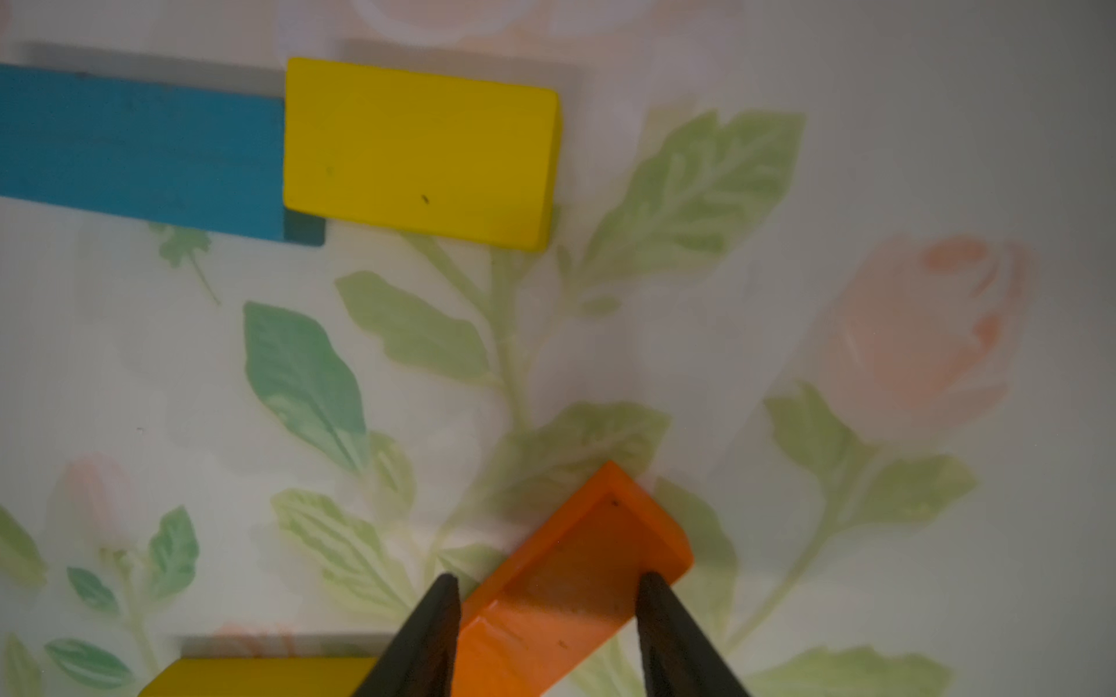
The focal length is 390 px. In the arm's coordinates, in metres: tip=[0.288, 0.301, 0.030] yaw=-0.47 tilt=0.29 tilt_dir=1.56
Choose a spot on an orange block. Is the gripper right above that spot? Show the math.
Orange block: pixel (573, 572)
Spot straight below the gripper: (552, 578)
Gap right in the image ≈ 0.004 m
Gap up in the image ≈ 0.002 m
Image right, in the arm's axes = (cos(yaw), sin(yaw)) = (cos(-0.47), sin(-0.47)) = (0.892, -0.453)
Image up, in the arm's axes = (-sin(yaw), cos(yaw)) = (0.453, 0.892)
Move = gap right × image right + gap up × image up = 0.004 × (0.892, -0.453) + 0.002 × (0.453, 0.892) = (0.004, 0.000) m
Target = tip + move = (0.288, 0.301) + (0.004, 0.000) = (0.292, 0.301) m
Distance to move = √(0.004² + 0.000²) = 0.004 m
Lined up (within 0.02 m)? 0.004 < 0.02, so yes
